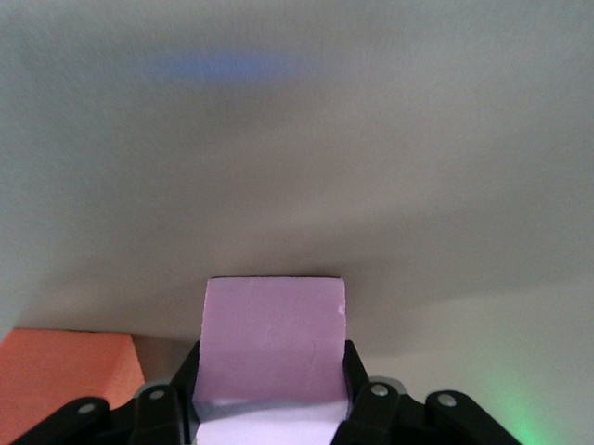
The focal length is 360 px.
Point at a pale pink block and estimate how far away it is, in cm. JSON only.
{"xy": [275, 331], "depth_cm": 14.5}
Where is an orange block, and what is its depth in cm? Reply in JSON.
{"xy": [50, 368], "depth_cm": 17.5}
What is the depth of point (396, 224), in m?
0.15
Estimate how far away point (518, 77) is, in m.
0.12
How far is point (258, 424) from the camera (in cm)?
13.5
